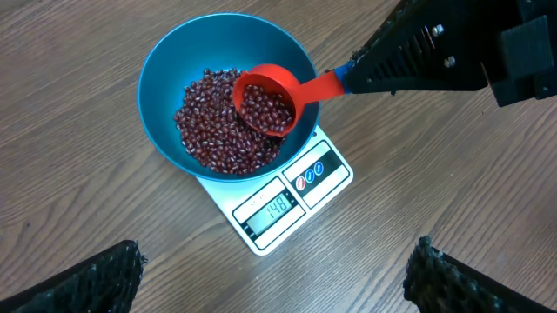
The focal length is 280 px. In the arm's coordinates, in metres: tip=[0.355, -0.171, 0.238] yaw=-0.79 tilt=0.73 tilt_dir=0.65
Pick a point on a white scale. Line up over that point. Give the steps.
White scale: at (270, 203)
Spot straight below the gripper: (254, 240)
Gap right in the image ≈ 0.015 m
Gap up in the image ≈ 0.041 m
Image right, in the arm's axes = (cos(yaw), sin(yaw)) = (cos(-0.79), sin(-0.79)) = (0.704, -0.710)
Image up, in the arm's axes = (-sin(yaw), cos(yaw)) = (0.710, 0.704)
Move = gap right * image right + gap up * image up = 0.015 * (0.704, -0.710) + 0.041 * (0.710, 0.704) = (0.040, 0.018) m
Goal = tip + move = (0.355, -0.171) + (0.040, 0.018) = (0.395, -0.153) m
Length of the move = sqrt(0.040^2 + 0.018^2) = 0.044 m
Already lined up (within 0.02 m)? 0.044 >= 0.02, so no
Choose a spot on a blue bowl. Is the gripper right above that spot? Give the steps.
Blue bowl: at (223, 40)
Spot straight below the gripper: (254, 240)
Gap right in the image ≈ -0.043 m
Gap up in the image ≈ 0.207 m
Image right, in the arm's axes = (cos(yaw), sin(yaw)) = (cos(-0.79), sin(-0.79)) = (0.704, -0.710)
Image up, in the arm's axes = (-sin(yaw), cos(yaw)) = (0.710, 0.704)
Move = gap right * image right + gap up * image up = -0.043 * (0.704, -0.710) + 0.207 * (0.710, 0.704) = (0.117, 0.176) m
Goal = tip + move = (0.355, -0.171) + (0.117, 0.176) = (0.472, 0.005) m
Length of the move = sqrt(0.117^2 + 0.176^2) = 0.211 m
Lined up (within 0.02 m)? 0.211 >= 0.02, so no
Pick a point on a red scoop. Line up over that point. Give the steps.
Red scoop: at (271, 76)
Spot straight below the gripper: (254, 240)
Gap right in the image ≈ 0.005 m
Gap up in the image ≈ 0.126 m
Image right, in the arm's axes = (cos(yaw), sin(yaw)) = (cos(-0.79), sin(-0.79)) = (0.704, -0.710)
Image up, in the arm's axes = (-sin(yaw), cos(yaw)) = (0.710, 0.704)
Move = gap right * image right + gap up * image up = 0.005 * (0.704, -0.710) + 0.126 * (0.710, 0.704) = (0.093, 0.085) m
Goal = tip + move = (0.355, -0.171) + (0.093, 0.085) = (0.448, -0.086) m
Length of the move = sqrt(0.093^2 + 0.085^2) = 0.126 m
Already lined up (within 0.02 m)? 0.126 >= 0.02, so no
